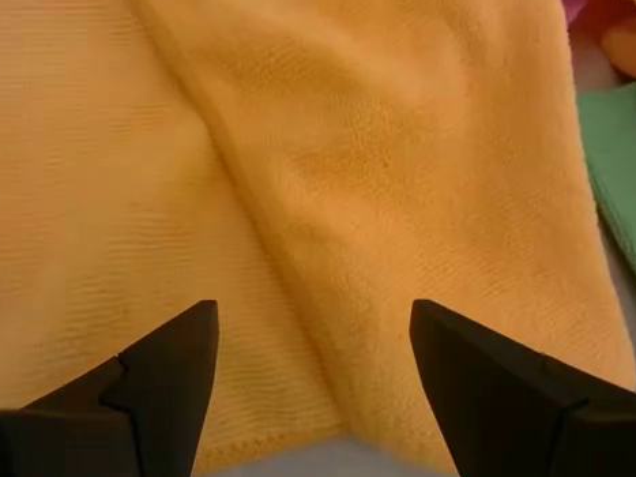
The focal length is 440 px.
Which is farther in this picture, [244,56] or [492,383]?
[244,56]

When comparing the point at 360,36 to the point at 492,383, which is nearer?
the point at 492,383

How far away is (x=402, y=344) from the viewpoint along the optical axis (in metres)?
0.127

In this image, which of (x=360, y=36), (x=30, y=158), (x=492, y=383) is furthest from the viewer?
(x=360, y=36)

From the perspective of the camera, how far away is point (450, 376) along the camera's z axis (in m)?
0.090

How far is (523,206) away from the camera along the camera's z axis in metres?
0.145

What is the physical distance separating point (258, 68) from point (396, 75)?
1.68 inches

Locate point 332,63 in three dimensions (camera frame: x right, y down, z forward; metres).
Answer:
(0.004, -0.052, 0.133)

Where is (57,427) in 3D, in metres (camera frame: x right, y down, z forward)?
(-0.025, 0.018, 0.040)

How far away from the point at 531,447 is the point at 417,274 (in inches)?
2.77

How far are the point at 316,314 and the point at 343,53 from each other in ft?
0.256

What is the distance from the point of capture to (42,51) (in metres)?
0.125

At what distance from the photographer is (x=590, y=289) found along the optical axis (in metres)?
0.144

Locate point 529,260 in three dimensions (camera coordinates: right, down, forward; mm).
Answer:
(66, 7, 144)

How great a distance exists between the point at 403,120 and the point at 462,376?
8.0 cm

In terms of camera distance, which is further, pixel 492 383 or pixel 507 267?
pixel 507 267

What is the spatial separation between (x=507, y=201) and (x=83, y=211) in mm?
128

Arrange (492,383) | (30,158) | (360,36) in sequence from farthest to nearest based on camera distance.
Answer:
(360,36)
(30,158)
(492,383)

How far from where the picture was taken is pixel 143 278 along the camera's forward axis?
0.394 feet

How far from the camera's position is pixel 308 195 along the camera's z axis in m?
0.128

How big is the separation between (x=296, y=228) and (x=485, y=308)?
2.50 inches

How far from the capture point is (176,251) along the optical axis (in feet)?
0.411

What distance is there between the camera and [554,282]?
0.144 meters
